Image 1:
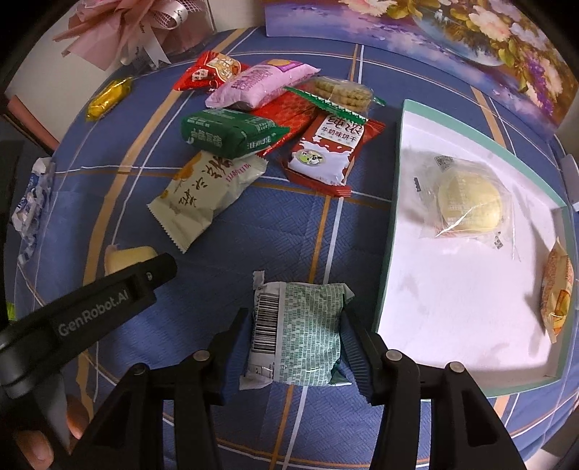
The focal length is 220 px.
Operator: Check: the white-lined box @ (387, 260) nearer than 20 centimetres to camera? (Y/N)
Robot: Y
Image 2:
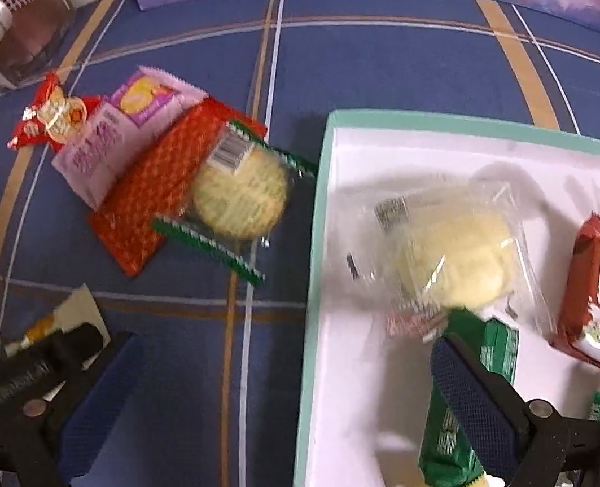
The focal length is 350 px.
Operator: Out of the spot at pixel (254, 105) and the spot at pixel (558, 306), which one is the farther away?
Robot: the spot at pixel (254, 105)
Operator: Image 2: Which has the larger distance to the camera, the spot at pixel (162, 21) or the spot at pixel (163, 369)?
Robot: the spot at pixel (162, 21)
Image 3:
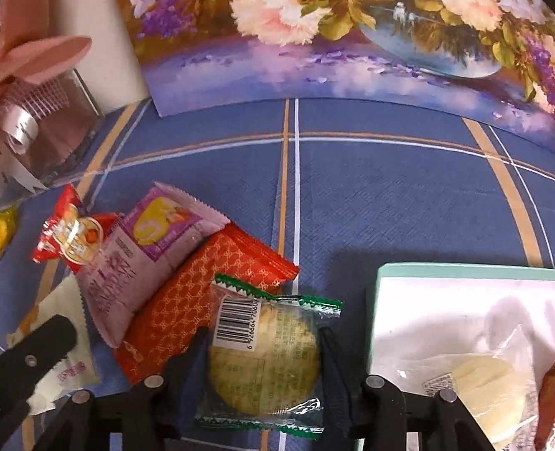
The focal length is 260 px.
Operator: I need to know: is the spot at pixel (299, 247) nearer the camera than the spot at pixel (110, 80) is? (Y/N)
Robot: Y
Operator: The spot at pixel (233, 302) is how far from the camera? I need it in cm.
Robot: 11 centimetres
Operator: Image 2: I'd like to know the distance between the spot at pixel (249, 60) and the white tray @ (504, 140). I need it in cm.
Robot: 19 centimetres
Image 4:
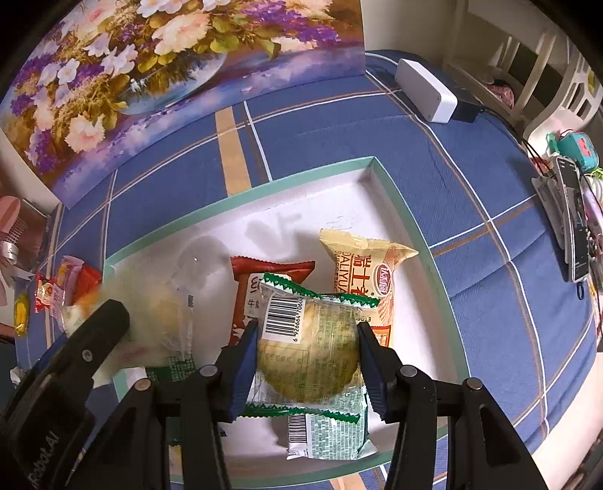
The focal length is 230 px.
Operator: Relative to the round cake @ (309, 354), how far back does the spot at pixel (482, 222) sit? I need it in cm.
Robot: 8 centimetres
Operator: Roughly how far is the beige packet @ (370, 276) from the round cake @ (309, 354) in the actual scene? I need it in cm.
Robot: 6 centimetres
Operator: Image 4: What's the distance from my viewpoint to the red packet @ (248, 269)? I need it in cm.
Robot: 16 centimetres
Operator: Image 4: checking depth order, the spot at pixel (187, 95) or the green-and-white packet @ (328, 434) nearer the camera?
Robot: the green-and-white packet @ (328, 434)
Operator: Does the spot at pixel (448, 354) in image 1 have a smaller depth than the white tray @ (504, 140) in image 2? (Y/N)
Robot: Y
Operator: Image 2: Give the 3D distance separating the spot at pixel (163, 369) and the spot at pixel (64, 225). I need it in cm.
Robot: 13 centimetres
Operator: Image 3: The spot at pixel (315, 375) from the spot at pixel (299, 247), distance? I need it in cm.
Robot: 8 centimetres
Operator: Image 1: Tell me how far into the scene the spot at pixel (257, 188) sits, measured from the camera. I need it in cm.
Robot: 16 centimetres
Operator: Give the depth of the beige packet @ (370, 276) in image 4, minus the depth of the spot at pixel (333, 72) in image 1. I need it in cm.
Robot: -6 centimetres
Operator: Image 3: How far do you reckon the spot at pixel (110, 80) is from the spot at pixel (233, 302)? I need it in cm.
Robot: 38 centimetres
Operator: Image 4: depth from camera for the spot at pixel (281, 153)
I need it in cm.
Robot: 22 centimetres
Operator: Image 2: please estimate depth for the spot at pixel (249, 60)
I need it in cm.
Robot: 23 centimetres
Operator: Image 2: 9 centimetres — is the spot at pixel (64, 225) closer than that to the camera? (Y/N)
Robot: N
